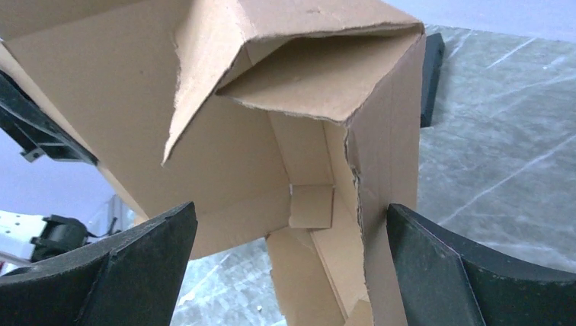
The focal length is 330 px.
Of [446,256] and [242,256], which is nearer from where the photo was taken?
[446,256]

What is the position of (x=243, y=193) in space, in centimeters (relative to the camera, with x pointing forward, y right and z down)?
(42.1, -5.6, 3.9)

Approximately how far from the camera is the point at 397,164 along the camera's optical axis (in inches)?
5.57

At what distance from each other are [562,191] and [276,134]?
0.280m

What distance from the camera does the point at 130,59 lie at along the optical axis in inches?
11.36

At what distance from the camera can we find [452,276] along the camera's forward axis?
0.267 ft

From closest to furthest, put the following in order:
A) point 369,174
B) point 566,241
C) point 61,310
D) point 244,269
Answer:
point 61,310 < point 369,174 < point 566,241 < point 244,269

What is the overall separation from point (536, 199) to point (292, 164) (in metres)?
0.254

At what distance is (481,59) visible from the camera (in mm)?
427

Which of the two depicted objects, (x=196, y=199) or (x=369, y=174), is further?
(x=196, y=199)

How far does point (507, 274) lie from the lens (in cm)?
6.4

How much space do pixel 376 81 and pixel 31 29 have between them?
0.926 ft

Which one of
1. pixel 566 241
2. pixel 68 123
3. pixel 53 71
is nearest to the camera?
pixel 566 241

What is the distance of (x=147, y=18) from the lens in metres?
0.269

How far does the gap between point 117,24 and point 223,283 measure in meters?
0.351

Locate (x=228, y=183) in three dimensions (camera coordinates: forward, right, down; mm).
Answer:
(405, -72, 26)

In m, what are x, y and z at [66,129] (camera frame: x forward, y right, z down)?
(0.342, -0.222, -0.034)

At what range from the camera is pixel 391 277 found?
0.580 ft

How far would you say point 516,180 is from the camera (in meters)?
0.310

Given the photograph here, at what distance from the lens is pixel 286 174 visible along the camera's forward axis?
16.61 inches

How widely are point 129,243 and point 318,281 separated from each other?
31.1cm

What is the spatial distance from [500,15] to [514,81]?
108 millimetres

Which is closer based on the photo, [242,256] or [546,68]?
[546,68]
